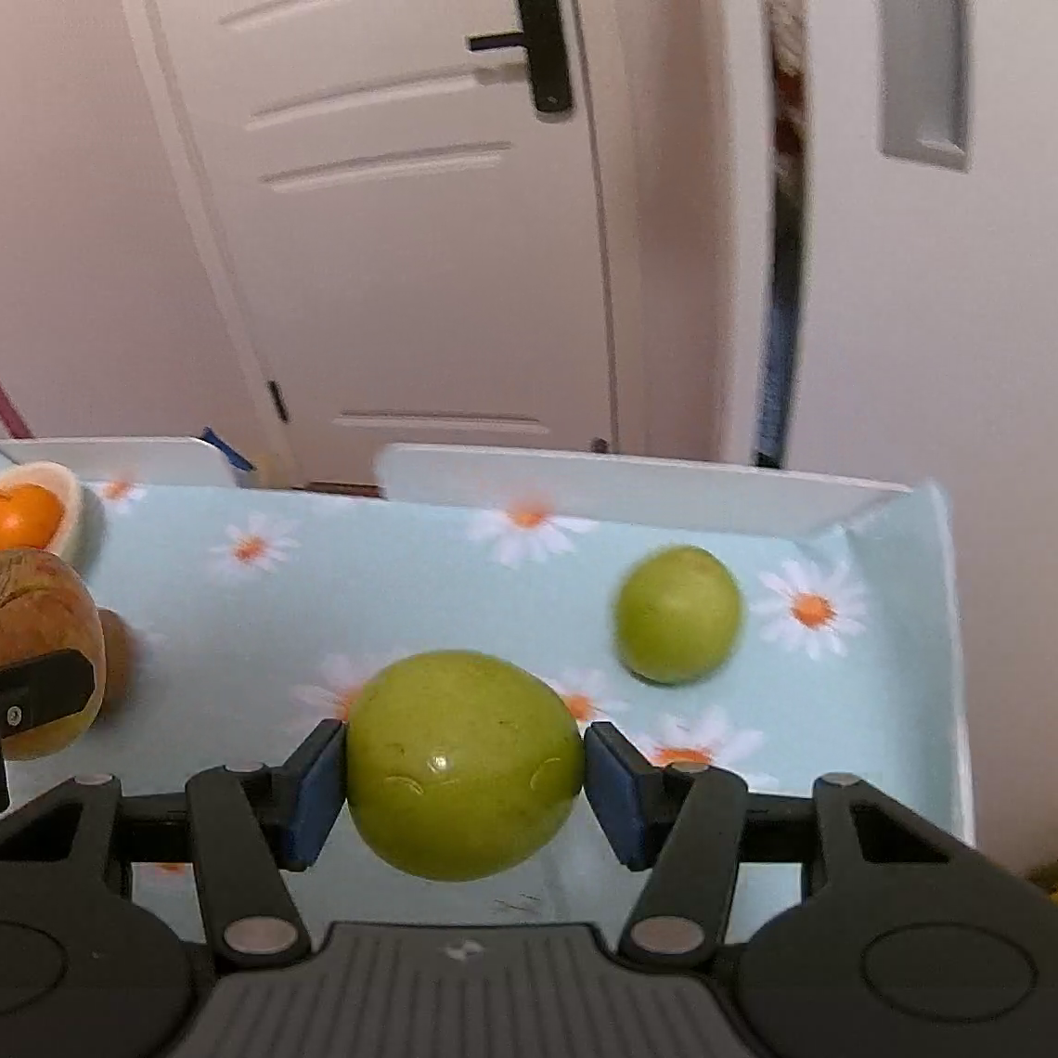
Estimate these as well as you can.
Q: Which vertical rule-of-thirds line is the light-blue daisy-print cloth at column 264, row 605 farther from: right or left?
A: right
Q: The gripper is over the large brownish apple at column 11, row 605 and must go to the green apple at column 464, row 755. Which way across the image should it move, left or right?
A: right
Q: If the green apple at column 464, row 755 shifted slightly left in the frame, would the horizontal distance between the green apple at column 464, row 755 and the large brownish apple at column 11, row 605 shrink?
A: yes
